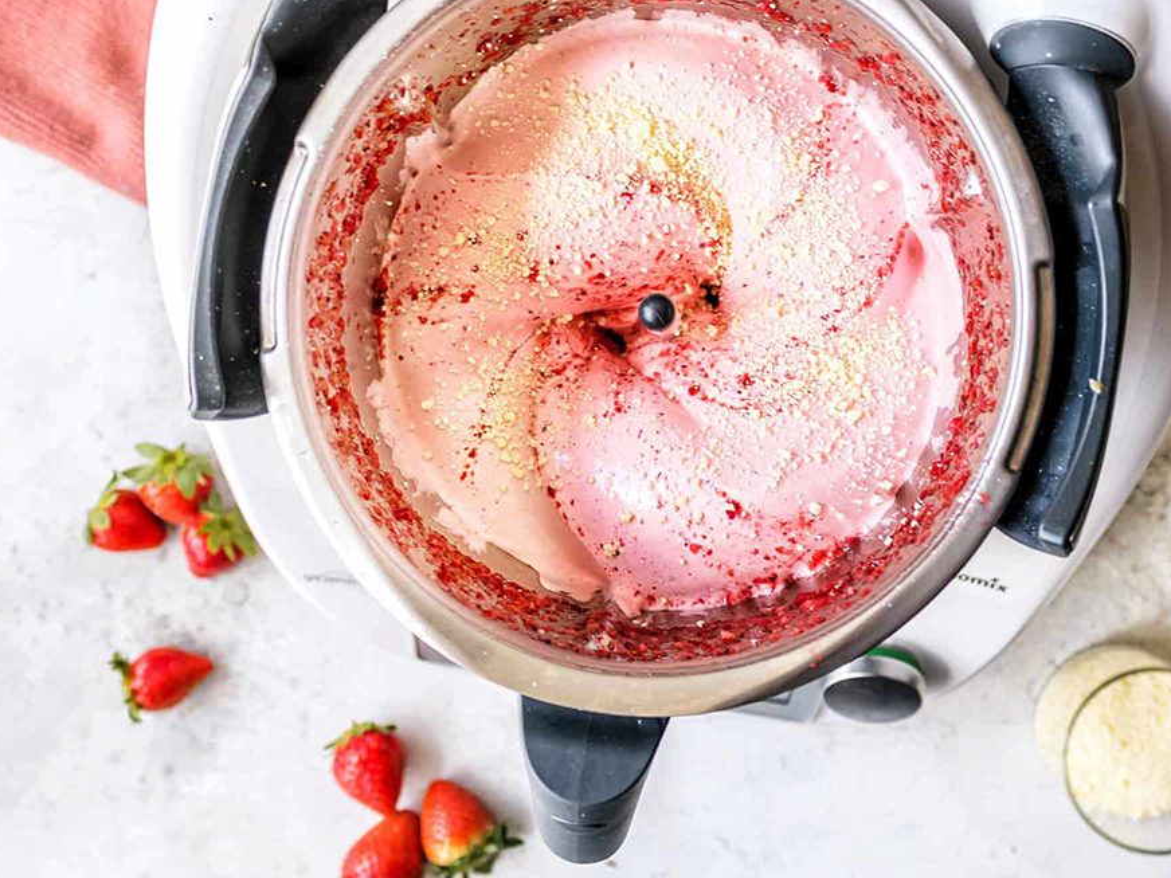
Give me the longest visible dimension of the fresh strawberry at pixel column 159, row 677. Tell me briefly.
Approximately 35 mm.

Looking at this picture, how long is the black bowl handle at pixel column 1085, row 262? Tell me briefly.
Maybe 139 mm.

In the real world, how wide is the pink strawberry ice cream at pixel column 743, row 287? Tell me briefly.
Just about 170 mm.

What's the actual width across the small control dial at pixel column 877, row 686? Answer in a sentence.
It measures about 33 mm.

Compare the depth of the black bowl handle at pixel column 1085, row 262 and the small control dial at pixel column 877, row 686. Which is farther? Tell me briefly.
Looks like the small control dial.

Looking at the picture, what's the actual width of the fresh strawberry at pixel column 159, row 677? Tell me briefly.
roughly 22 mm

